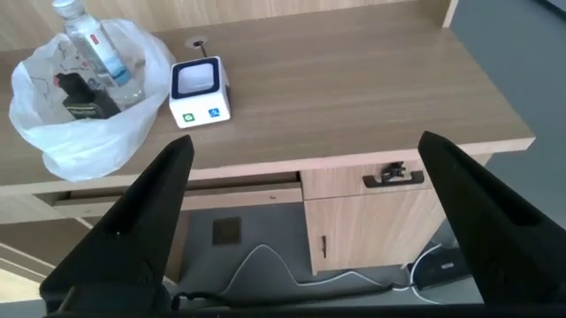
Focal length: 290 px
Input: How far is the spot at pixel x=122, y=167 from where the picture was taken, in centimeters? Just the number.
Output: 49.2
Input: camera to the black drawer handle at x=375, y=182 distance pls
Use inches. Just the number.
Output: 21.3
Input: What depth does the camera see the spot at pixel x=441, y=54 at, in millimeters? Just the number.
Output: 592
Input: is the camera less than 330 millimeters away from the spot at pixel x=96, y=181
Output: No.
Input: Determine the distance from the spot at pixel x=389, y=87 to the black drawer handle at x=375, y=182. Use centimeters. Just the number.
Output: 18.3
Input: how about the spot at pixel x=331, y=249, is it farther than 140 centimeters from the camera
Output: No.
